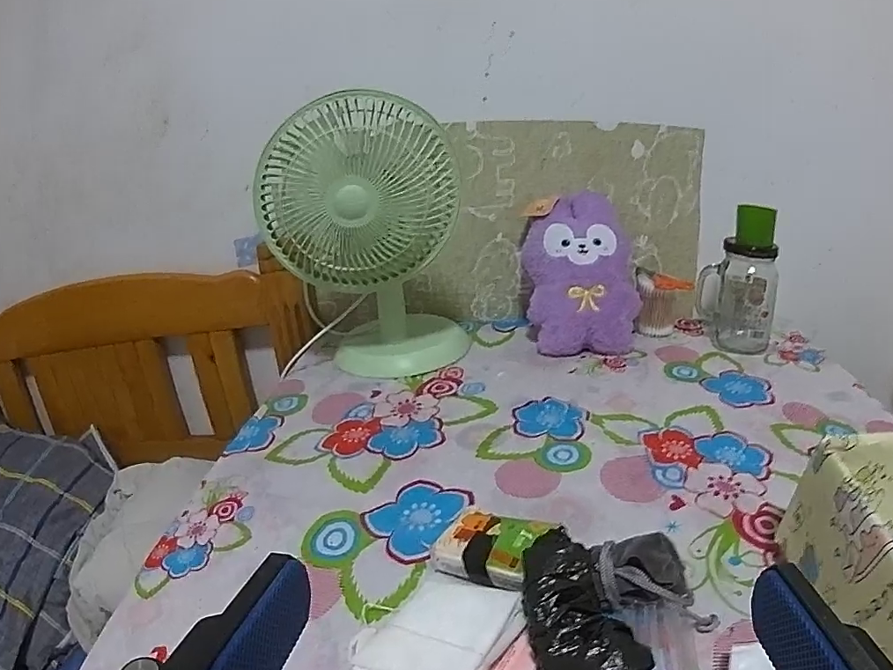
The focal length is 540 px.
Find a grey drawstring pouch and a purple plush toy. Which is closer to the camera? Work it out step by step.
Grey drawstring pouch: pixel (646, 565), depth ≈ 28.2 cm
Purple plush toy: pixel (580, 275), depth ≈ 63.0 cm
Comparison: 28.2 < 63.0
Answer: grey drawstring pouch
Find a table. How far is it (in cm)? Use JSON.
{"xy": [435, 446], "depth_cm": 48.0}
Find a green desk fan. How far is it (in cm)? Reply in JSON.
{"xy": [365, 231], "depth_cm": 49.2}
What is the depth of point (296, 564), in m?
0.10
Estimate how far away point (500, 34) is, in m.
0.59
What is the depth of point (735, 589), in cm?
31.6
